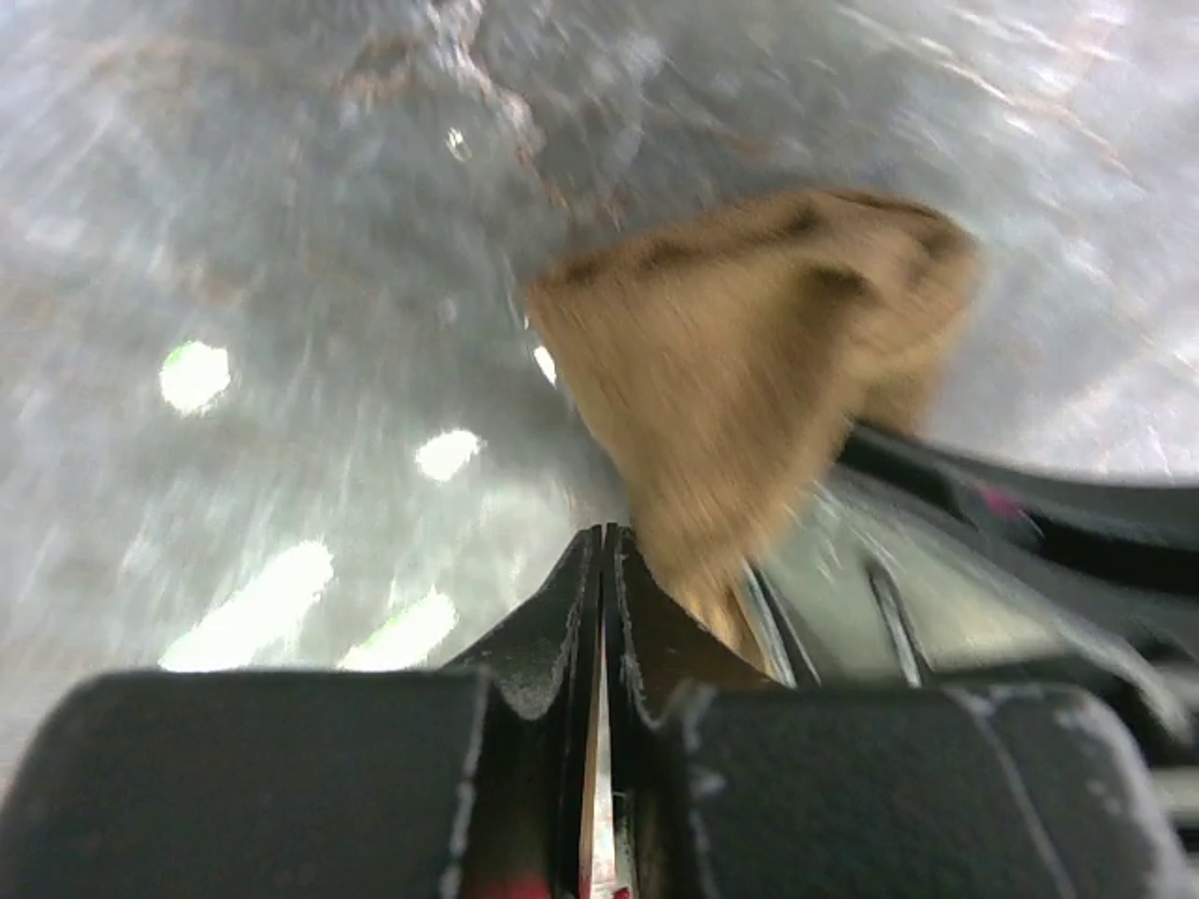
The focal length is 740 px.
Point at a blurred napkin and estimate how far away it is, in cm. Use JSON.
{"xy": [750, 358], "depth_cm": 12.6}
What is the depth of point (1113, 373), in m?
0.221
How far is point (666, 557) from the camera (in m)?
0.136
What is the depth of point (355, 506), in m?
0.139
